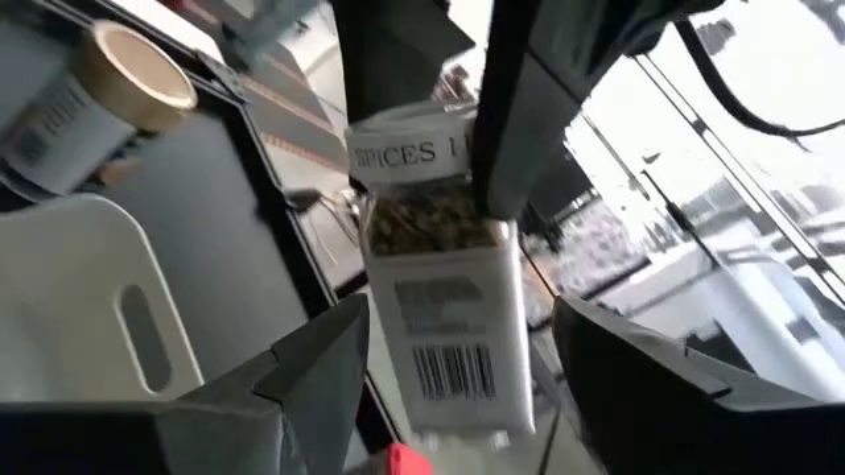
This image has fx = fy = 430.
Along the gripper's own up/down axis, how far is the tan-lidded jar seen at column 119, row 99 from the gripper's pointing line?
Options: down by 4.6 cm | up by 4.6 cm
up by 4.6 cm
left or right of the gripper, the tan-lidded jar seen at column 119, row 99?
Options: left | right
left
